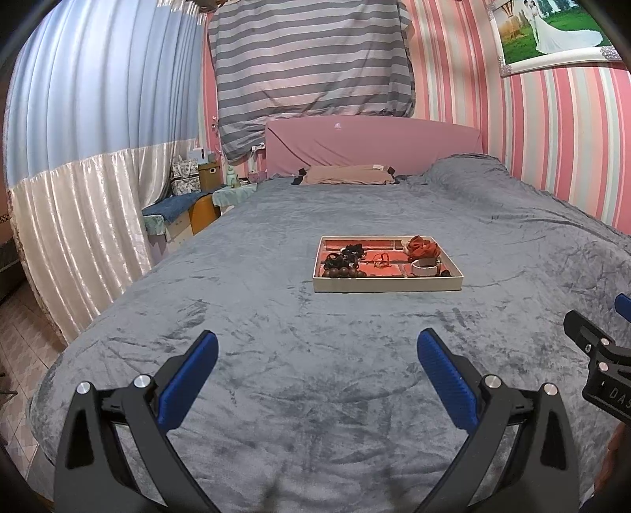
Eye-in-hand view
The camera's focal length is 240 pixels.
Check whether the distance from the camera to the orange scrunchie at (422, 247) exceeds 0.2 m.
Yep.
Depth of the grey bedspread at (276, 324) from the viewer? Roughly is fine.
0.4 m.
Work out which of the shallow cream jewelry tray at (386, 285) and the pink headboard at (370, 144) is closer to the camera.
The shallow cream jewelry tray.
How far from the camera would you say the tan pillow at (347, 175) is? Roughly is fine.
1.8 m.
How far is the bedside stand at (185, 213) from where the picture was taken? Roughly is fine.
1.8 m.
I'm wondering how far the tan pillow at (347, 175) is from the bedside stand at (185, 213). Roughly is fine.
1.4 m.
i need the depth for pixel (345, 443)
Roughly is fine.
0.2 m.
